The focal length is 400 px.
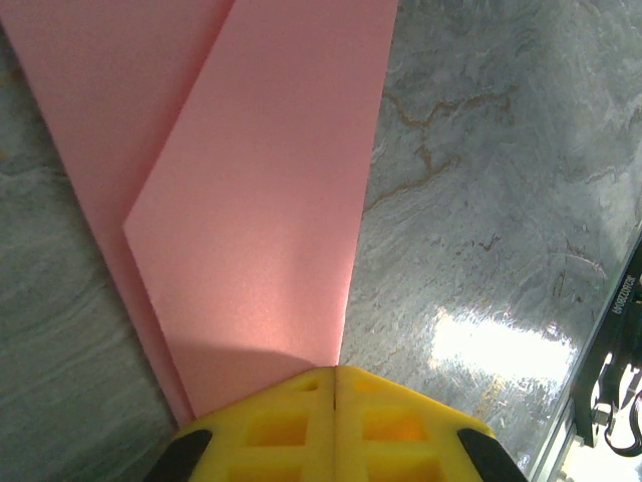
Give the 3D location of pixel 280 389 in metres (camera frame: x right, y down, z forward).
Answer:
(-0.009, 0.029, 0.078)

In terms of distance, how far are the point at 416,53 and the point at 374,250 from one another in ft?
0.170

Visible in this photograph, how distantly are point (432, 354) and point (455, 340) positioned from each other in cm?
1.4

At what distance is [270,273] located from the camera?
77 millimetres

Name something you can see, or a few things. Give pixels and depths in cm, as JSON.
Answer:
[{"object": "folded paper", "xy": [261, 202], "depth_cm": 7.4}]

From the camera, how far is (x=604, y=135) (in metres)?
0.223

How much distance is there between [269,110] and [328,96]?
1.5 centimetres

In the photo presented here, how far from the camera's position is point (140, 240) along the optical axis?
6.1 cm

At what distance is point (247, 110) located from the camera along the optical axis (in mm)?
69

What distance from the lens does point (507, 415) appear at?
0.598ft

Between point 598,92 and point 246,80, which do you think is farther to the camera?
point 598,92

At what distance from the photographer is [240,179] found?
0.230 feet

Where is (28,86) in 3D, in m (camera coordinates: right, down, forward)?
(-0.038, -0.020, 0.050)

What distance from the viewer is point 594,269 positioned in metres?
0.250

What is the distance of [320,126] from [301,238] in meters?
0.023

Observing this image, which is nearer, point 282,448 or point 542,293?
point 282,448

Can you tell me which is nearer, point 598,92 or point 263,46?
point 263,46

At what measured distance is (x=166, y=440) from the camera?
0.070 meters
